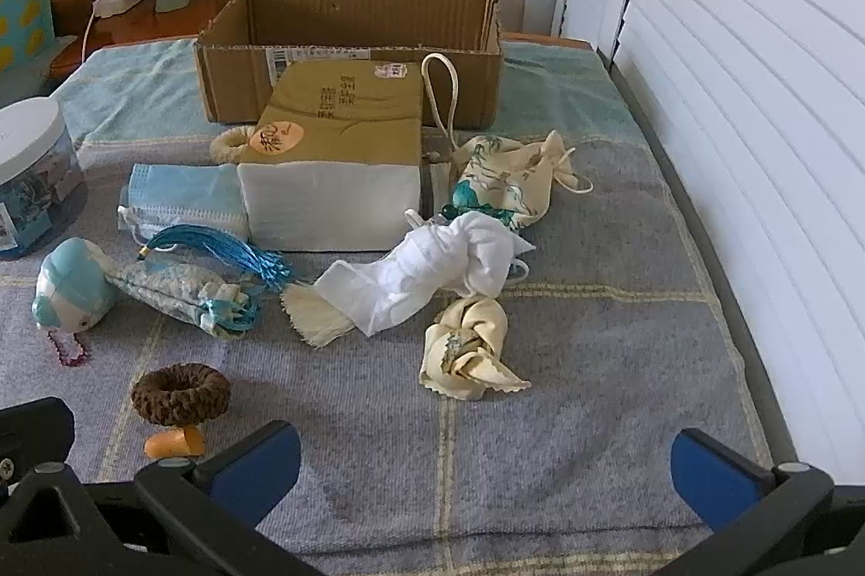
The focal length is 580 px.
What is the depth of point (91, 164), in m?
0.362
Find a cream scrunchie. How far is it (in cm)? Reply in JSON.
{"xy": [462, 365], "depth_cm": 24.1}
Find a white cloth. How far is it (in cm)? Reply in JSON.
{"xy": [466, 256], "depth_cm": 25.8}
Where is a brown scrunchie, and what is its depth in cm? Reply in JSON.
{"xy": [187, 392], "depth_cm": 21.4}
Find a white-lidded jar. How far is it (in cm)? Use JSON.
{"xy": [14, 179], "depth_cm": 26.1}
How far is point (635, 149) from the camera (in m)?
0.410
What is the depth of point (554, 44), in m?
0.559
